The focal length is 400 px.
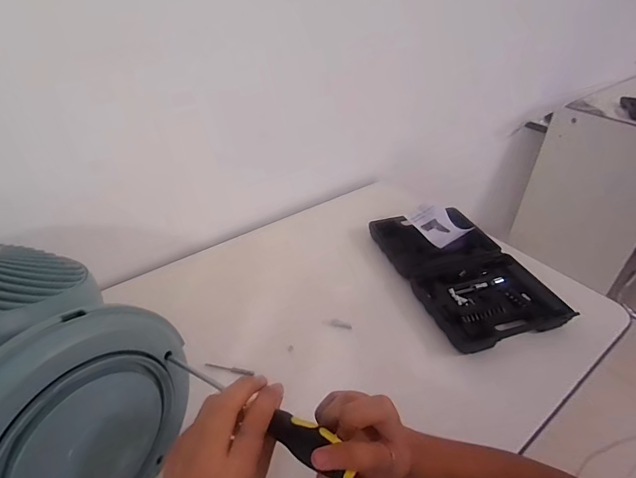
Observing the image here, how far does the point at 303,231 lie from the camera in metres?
0.849

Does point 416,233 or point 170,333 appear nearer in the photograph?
point 170,333

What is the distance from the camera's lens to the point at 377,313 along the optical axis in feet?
2.162

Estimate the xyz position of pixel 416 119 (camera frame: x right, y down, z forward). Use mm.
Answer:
(360, -438, 1468)

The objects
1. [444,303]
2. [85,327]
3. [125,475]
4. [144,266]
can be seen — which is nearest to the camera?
[85,327]

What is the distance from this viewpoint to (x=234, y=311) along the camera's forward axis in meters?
0.659

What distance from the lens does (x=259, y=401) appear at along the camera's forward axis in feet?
1.059

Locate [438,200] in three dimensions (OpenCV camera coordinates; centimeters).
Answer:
(46.5, -14.9, 154.3)

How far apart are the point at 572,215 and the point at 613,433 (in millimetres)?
742

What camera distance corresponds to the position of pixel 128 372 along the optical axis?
1.259 ft

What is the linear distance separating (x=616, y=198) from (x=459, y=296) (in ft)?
3.238

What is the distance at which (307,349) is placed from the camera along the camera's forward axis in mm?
609

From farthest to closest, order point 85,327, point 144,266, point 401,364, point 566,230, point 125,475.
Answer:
1. point 566,230
2. point 144,266
3. point 401,364
4. point 125,475
5. point 85,327

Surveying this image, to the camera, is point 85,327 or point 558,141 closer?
point 85,327

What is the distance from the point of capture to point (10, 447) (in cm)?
30.2

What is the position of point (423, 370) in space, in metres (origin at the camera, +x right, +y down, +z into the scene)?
(0.154, 0.192, 0.584)

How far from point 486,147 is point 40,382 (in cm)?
144.0

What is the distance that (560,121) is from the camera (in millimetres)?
1275

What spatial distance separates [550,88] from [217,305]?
1.226m

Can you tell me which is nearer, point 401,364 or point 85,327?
point 85,327

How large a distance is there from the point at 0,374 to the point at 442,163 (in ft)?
4.693

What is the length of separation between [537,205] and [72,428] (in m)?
1.544

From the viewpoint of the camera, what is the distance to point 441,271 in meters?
0.760
